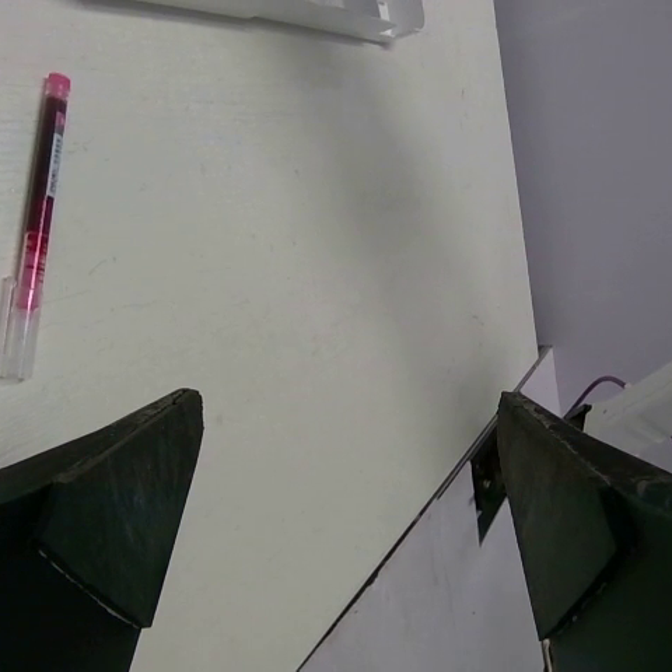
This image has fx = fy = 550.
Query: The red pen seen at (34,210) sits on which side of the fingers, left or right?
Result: left
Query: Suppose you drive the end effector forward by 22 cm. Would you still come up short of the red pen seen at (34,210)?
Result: no
